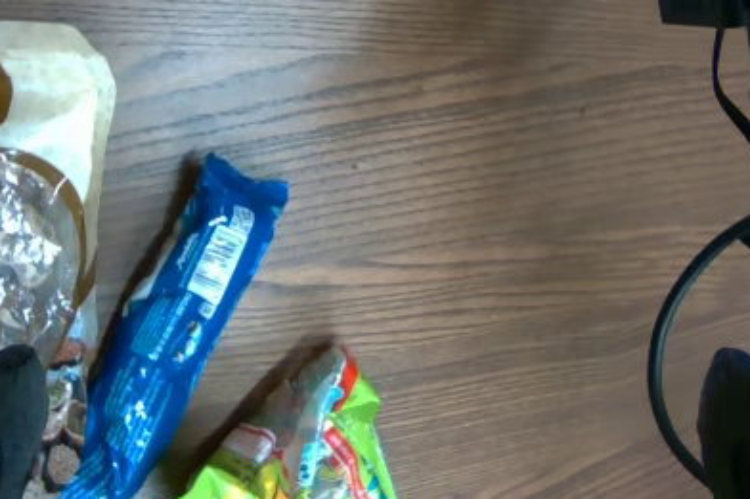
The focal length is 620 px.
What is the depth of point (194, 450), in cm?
33.7
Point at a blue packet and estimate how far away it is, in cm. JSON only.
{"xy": [180, 304], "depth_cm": 29.3}
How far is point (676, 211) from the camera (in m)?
0.469
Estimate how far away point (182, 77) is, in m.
0.322
